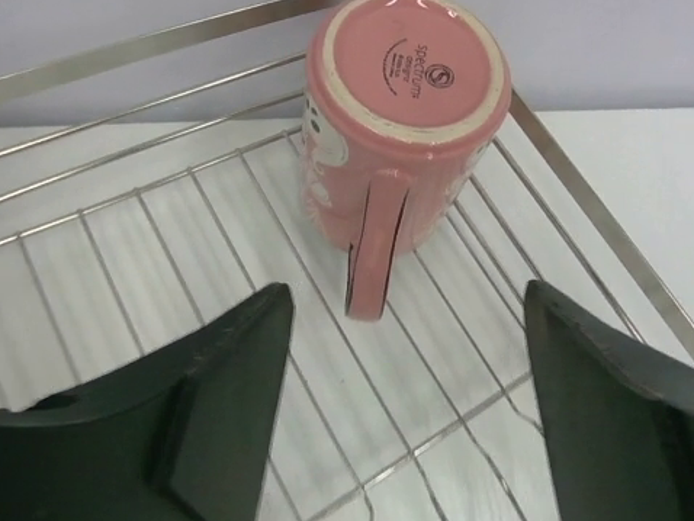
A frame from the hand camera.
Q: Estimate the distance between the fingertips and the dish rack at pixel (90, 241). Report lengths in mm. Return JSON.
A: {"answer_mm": 230}
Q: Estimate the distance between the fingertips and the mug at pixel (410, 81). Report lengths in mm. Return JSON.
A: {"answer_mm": 108}
